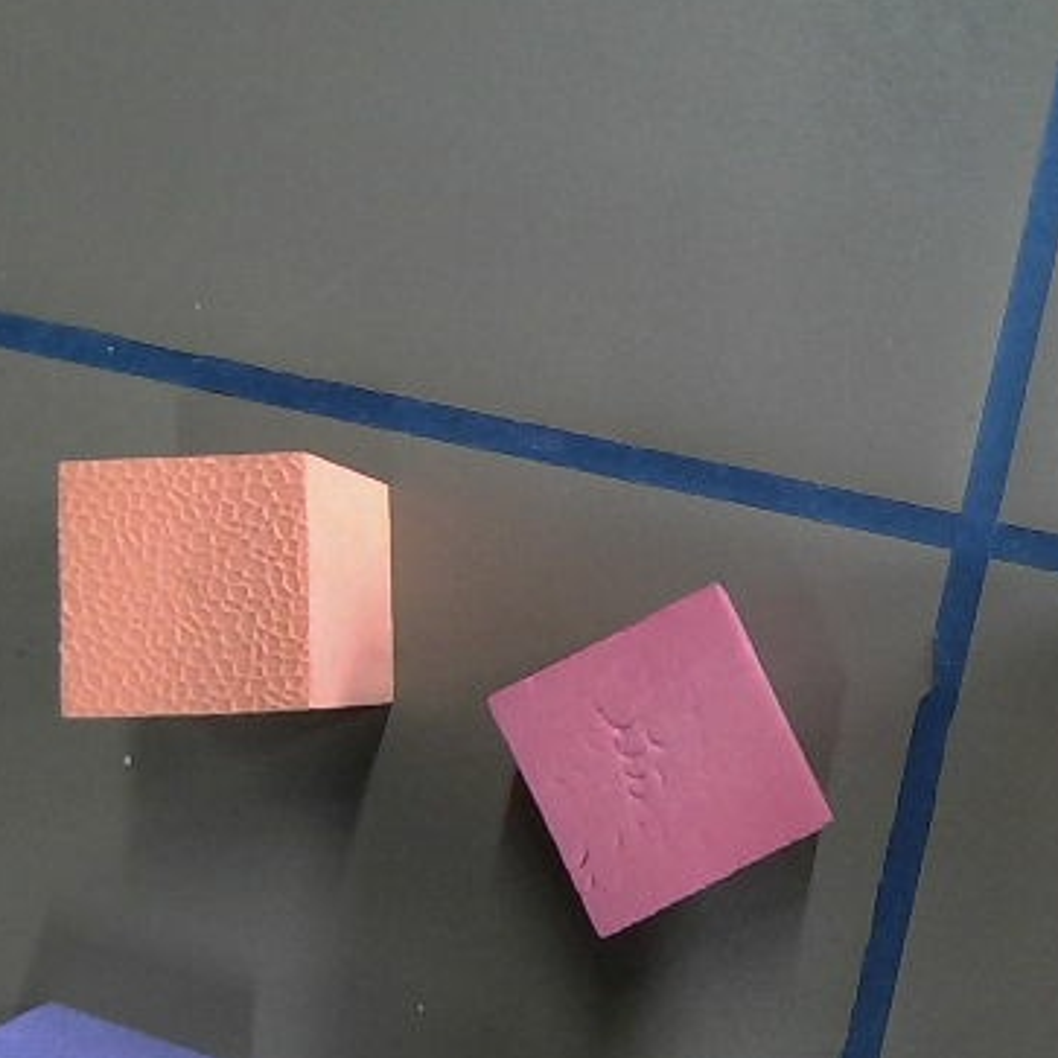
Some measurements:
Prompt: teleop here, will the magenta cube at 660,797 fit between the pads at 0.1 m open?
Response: Yep

